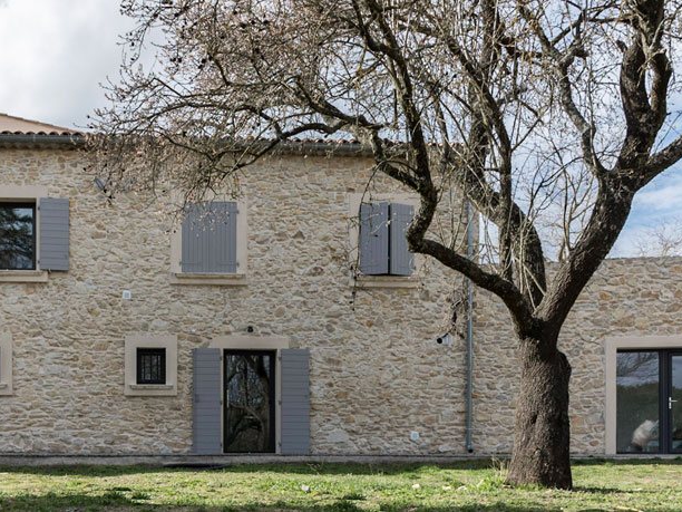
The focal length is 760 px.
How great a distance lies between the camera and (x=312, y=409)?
1200 centimetres

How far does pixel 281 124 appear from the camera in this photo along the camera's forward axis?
813 cm

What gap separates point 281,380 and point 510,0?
695 cm

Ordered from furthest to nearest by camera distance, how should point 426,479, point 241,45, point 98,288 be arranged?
point 98,288 > point 426,479 > point 241,45

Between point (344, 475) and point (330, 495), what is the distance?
2.40 metres

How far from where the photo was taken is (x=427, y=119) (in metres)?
7.43

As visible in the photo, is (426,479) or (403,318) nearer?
(426,479)

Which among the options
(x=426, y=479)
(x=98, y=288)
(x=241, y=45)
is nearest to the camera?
(x=241, y=45)

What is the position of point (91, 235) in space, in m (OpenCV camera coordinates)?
(-3.94, -0.32, 11.83)

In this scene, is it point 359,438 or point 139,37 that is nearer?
point 139,37

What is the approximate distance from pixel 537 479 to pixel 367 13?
4.84 metres

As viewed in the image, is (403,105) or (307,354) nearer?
(403,105)

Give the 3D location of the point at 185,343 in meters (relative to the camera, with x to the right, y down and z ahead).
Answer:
(-2.46, 1.37, 11.86)

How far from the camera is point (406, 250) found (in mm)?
12099

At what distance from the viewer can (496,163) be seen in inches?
304

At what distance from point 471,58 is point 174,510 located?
4.73m

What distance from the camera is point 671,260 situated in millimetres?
12525

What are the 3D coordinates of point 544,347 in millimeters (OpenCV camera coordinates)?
(2115, 952, 7934)

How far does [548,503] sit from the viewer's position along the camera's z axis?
656 centimetres

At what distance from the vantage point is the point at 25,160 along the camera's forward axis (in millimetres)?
11794

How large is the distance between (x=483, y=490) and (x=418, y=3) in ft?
15.4

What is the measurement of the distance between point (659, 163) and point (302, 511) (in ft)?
16.4

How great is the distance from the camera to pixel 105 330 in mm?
11755
